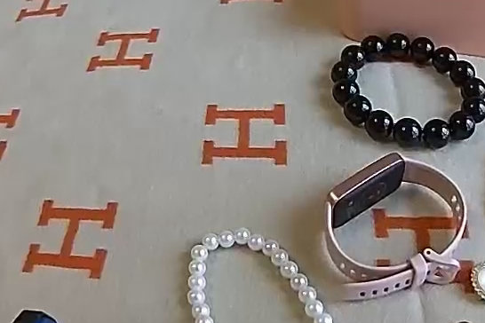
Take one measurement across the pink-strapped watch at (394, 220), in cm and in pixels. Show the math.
Physical span ≈ 6.1 cm
Edges: (385, 156), (405, 289)
Apparent span = √((405 − 385)² + (289 − 156)²) = 134 px
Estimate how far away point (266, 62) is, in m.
0.34
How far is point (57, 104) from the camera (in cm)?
32.6
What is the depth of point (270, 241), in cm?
24.9
